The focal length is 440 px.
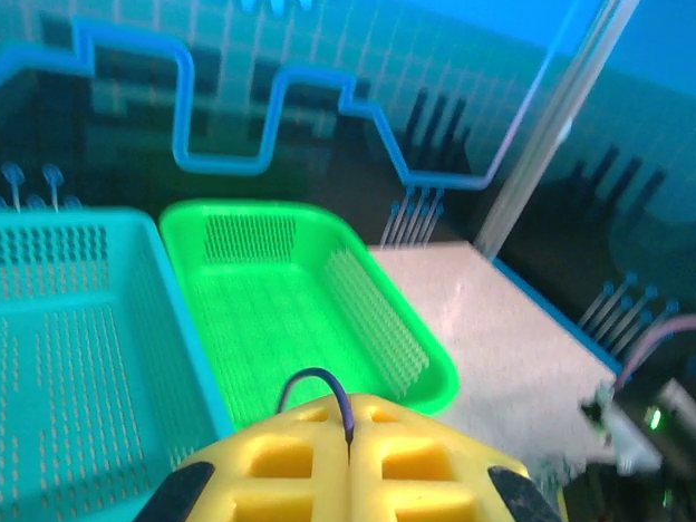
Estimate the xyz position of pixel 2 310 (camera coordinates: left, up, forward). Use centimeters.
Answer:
(37.3, -5.4, 46.2)

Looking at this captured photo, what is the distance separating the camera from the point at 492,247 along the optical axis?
0.952m

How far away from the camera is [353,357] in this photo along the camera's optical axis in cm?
56.3

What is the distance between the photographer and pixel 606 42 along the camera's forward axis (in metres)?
0.732

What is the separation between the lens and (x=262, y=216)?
62.5cm

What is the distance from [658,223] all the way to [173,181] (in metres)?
0.744

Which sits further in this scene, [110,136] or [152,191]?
[152,191]

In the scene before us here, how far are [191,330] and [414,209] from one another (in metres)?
0.528

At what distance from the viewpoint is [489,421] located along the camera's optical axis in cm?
54.7

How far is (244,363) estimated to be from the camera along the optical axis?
0.504 metres

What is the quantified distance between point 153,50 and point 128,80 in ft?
0.141

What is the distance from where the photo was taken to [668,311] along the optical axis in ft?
2.268

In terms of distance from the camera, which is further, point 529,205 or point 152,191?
point 529,205

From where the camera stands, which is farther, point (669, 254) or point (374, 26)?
point (669, 254)

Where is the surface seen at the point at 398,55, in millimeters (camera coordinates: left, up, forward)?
(-72, 291, 610)

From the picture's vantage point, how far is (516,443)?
531 millimetres

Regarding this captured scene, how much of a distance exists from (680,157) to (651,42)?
0.194 m
